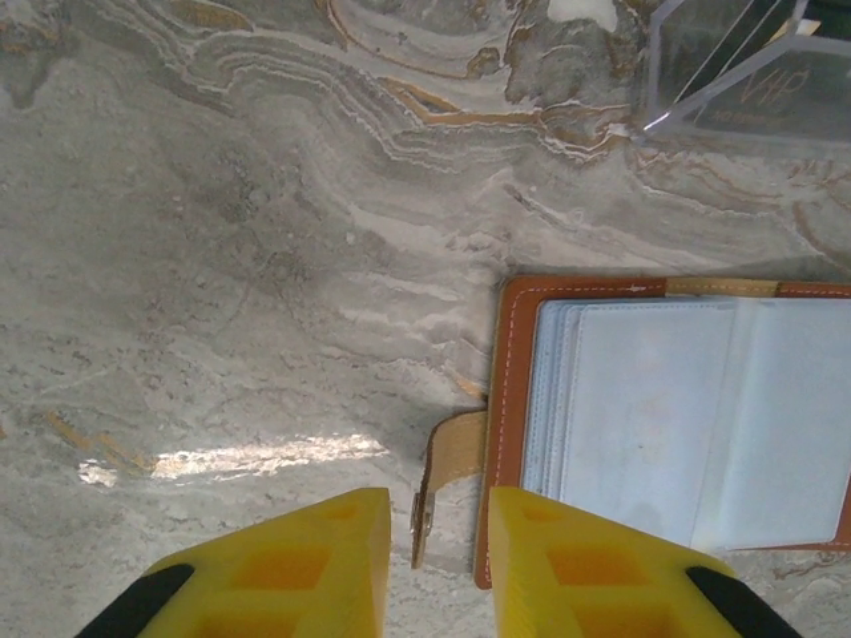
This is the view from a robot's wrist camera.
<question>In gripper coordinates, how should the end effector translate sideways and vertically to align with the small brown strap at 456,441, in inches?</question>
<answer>right 0.2; down 1.1</answer>
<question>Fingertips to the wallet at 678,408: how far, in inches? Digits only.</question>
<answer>4.3</answer>
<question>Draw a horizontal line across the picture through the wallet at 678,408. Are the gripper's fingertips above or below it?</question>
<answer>below</answer>
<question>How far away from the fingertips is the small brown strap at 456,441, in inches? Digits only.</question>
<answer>2.5</answer>
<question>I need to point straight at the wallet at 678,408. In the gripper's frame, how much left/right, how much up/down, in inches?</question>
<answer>right 3.1; down 1.1</answer>
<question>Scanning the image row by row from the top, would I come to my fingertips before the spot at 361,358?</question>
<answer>no</answer>
